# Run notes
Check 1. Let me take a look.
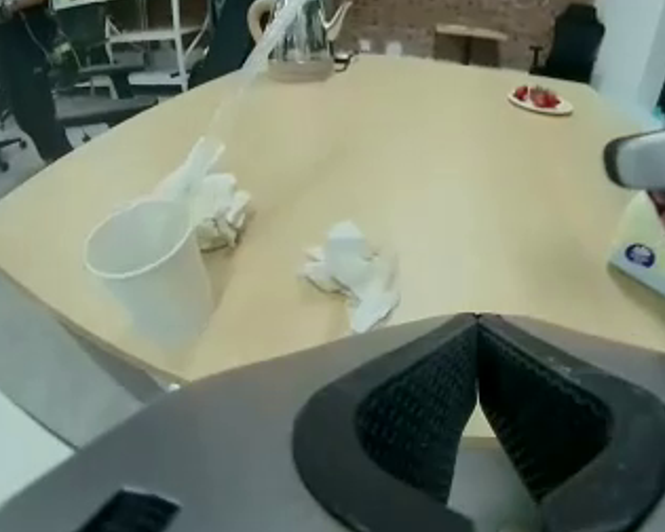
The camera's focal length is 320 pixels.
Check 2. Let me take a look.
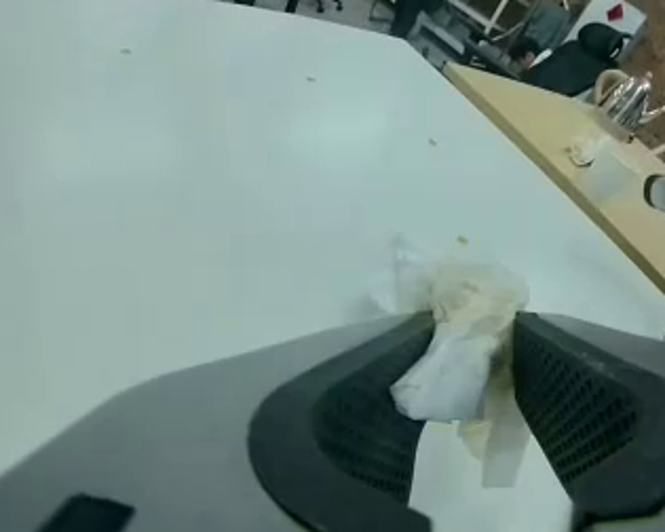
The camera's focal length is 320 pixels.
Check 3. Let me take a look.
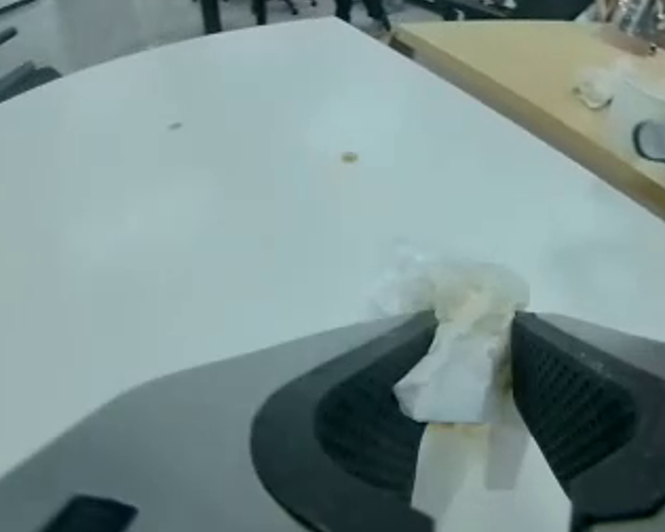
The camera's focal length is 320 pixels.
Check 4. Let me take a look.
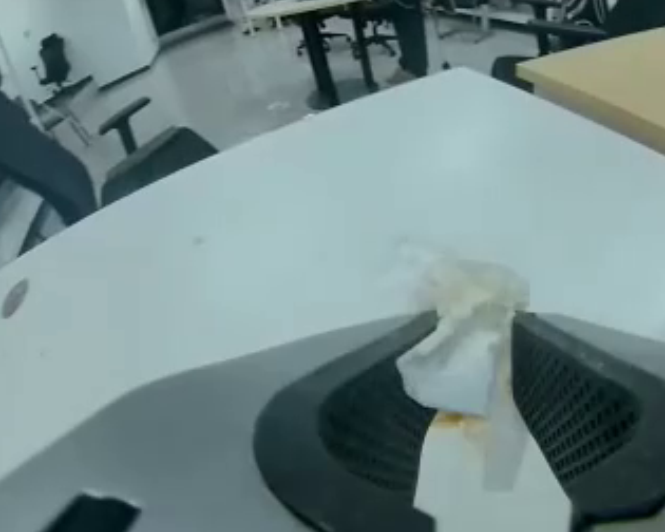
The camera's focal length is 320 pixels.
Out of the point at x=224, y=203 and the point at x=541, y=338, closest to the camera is the point at x=541, y=338.
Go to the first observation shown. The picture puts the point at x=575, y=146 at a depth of 377 mm.
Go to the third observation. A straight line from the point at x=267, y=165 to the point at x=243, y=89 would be 110 mm long.
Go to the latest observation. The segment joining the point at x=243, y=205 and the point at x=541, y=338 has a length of 302 mm.
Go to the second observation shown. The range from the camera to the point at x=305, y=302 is 179 mm.
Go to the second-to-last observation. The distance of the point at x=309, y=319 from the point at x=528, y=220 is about 145 mm.
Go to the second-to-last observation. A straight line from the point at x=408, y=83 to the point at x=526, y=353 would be 283 mm long.
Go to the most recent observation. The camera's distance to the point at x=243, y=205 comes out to 333 mm.
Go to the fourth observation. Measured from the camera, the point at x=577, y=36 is 533 mm away.
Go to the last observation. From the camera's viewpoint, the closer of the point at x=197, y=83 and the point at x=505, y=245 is the point at x=505, y=245.
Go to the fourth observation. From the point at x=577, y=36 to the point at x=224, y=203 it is 939 mm.
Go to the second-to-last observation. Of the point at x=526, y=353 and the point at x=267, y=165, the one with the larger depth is the point at x=267, y=165.
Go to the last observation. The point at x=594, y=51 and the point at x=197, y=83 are 4237 mm apart.
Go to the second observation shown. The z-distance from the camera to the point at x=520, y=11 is 2354 mm.
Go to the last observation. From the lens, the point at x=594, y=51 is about 364 mm away.
